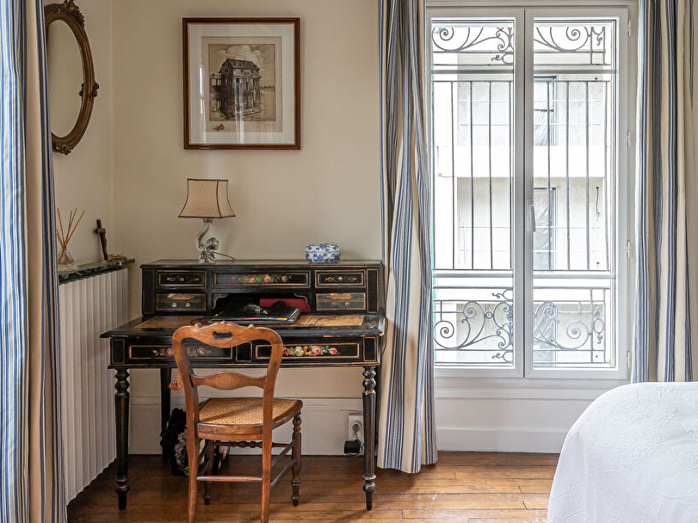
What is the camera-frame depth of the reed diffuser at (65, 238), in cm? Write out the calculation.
Edges: (71, 209), (71, 265)
True size across the line of sight ~ 25.5 cm
Apparent size = 265 - 209 = 56 px
Focal length ~ 670 px
Depth = focal length * true size / apparent size = 670 * 25.5 / 56 = 305.1 cm
